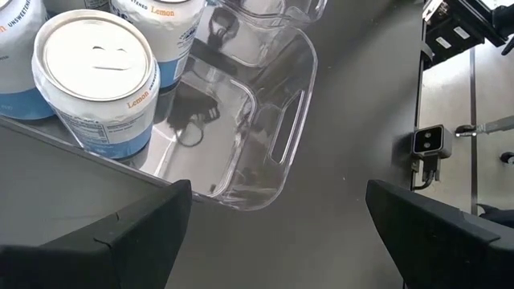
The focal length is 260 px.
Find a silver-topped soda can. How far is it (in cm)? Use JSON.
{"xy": [95, 67], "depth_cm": 14.0}
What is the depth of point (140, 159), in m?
0.252
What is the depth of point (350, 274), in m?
0.318
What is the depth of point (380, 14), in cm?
47.8
